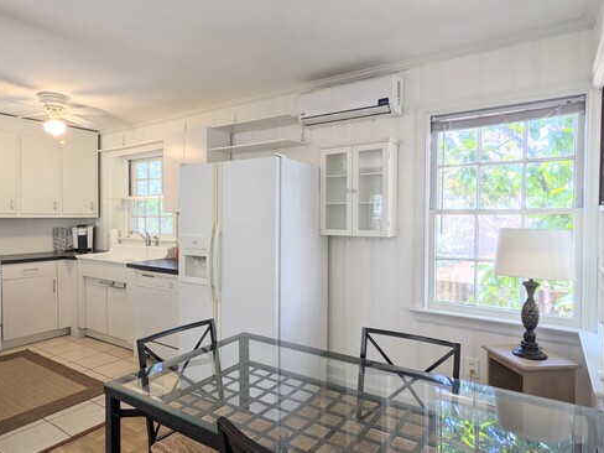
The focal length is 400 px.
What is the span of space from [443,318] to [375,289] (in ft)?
1.67

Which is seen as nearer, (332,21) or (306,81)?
(332,21)

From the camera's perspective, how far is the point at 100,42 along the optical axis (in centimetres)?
242

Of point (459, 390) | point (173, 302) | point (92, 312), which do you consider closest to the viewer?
point (459, 390)

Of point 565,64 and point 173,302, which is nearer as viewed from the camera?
point 565,64

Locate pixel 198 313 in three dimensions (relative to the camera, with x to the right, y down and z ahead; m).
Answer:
(-0.81, 0.68, 3.04)

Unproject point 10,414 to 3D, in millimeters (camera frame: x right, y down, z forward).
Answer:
(-1982, 1275, 2581)

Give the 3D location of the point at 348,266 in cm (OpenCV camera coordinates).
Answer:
(36, 32, 314)

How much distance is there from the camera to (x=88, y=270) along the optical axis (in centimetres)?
415

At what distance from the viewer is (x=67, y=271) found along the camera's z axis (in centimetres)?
427

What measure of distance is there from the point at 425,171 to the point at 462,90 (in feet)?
1.84

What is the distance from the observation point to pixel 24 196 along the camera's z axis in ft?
13.5

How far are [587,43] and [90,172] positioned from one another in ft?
15.9

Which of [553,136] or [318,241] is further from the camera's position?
[318,241]

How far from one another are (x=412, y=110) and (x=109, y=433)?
2605 mm

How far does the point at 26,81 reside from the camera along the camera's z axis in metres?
3.05

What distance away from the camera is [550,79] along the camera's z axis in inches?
94.6

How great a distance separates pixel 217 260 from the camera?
291 centimetres

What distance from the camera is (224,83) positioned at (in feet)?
10.6

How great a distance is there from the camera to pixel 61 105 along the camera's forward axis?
3.35 m

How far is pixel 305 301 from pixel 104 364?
6.58 feet

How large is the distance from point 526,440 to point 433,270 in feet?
5.36

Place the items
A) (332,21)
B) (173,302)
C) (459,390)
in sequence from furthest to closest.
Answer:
1. (173,302)
2. (332,21)
3. (459,390)
